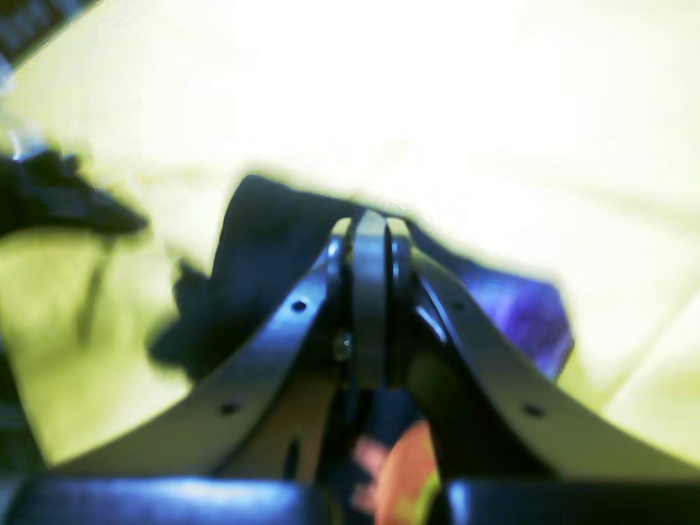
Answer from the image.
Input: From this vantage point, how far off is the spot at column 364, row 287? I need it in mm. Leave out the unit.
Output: 93
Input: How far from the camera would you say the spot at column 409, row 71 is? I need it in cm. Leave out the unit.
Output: 33.9
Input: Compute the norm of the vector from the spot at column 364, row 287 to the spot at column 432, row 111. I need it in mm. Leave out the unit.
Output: 261
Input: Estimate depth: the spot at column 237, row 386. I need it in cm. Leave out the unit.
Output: 6.3
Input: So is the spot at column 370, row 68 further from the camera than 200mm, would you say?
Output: yes
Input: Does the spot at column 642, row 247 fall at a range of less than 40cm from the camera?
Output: yes
